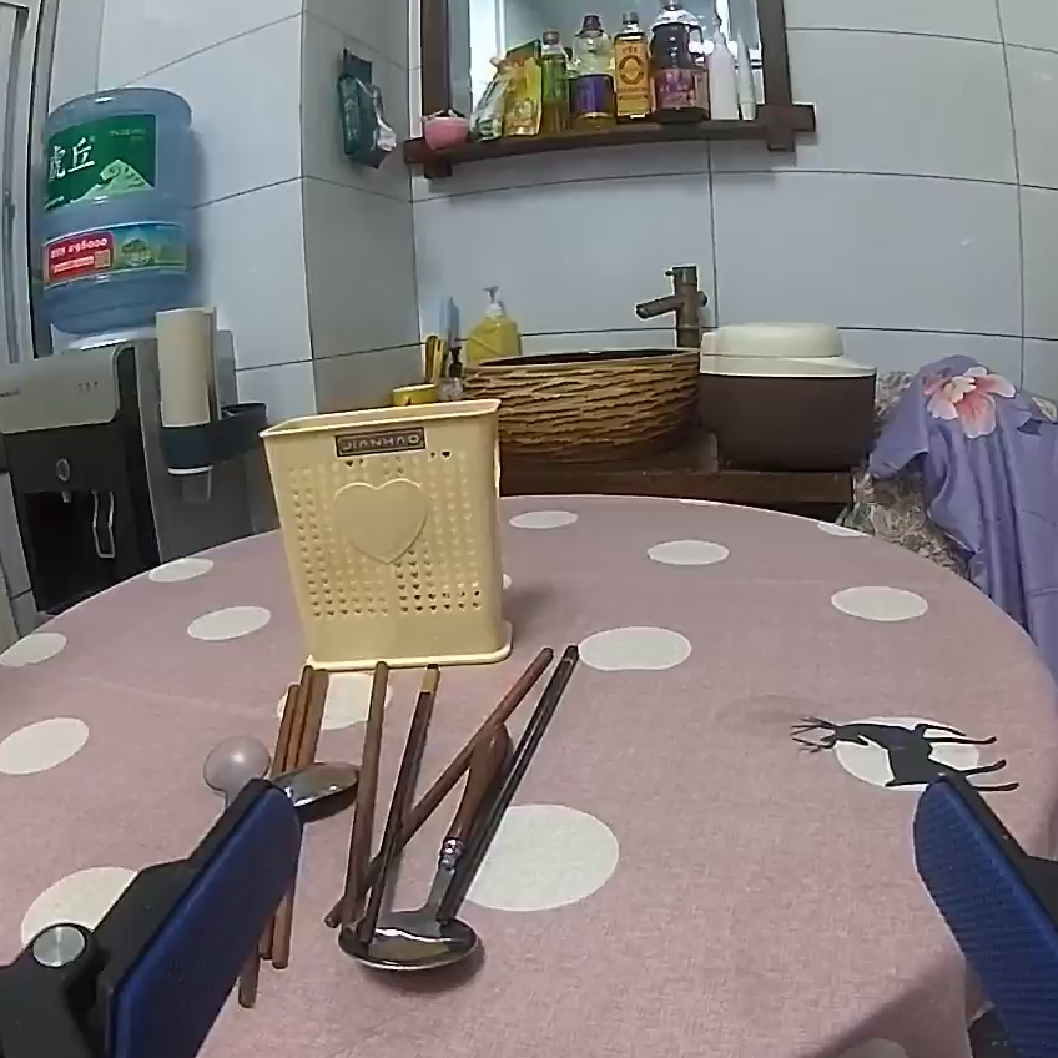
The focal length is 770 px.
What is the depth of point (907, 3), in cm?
108.2
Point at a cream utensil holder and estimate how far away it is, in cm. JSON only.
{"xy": [384, 498], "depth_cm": 43.3}
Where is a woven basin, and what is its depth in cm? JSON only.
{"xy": [592, 402], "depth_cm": 103.1}
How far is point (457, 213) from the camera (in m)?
1.386
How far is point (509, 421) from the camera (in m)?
1.076
